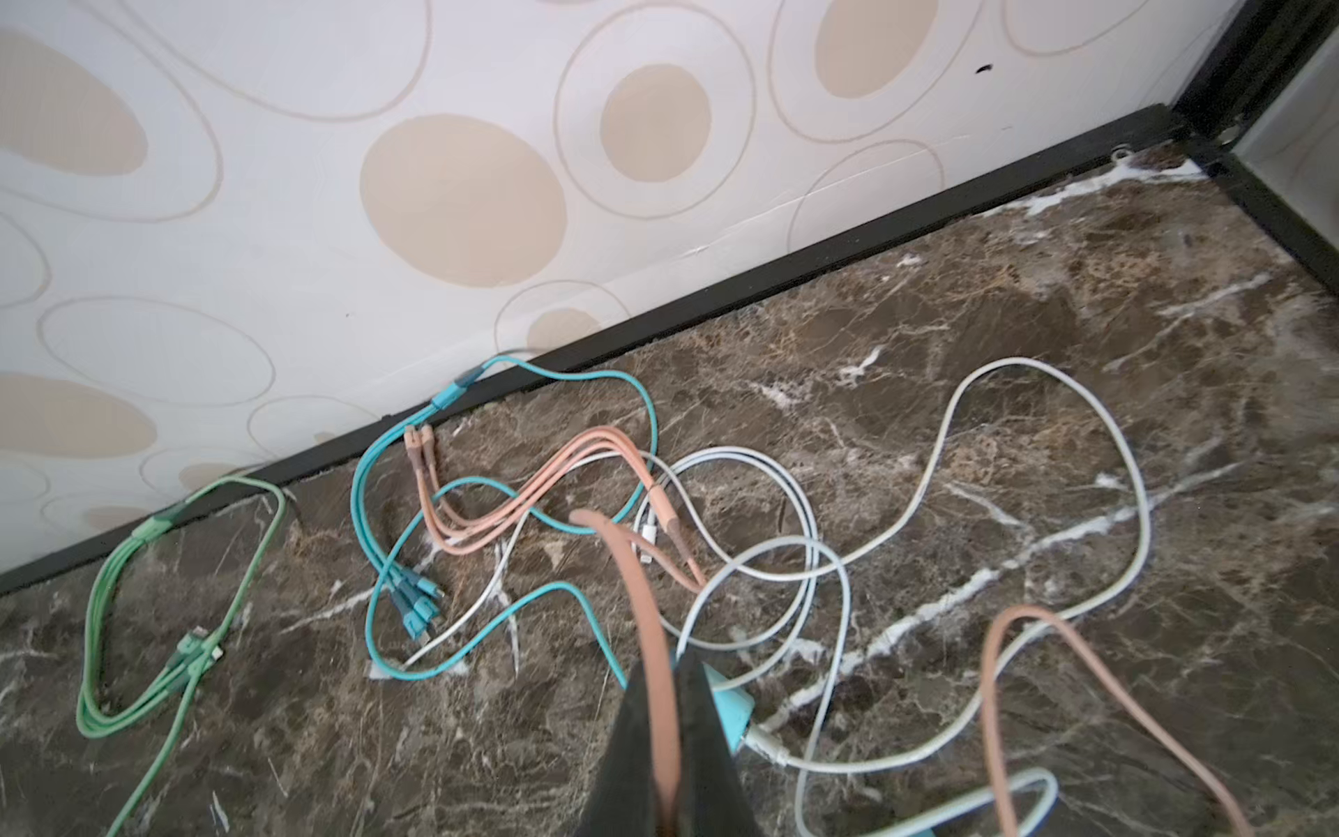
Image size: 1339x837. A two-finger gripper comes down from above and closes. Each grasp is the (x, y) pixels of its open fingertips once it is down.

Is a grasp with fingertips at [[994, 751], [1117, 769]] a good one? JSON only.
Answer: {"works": false, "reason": "misses"}

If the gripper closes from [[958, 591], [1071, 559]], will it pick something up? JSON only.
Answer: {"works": false, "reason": "misses"}

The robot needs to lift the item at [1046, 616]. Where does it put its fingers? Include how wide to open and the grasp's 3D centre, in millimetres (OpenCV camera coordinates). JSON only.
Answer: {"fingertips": [[985, 626], [1102, 625]], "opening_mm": 41, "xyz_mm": [154, 83, 194]}

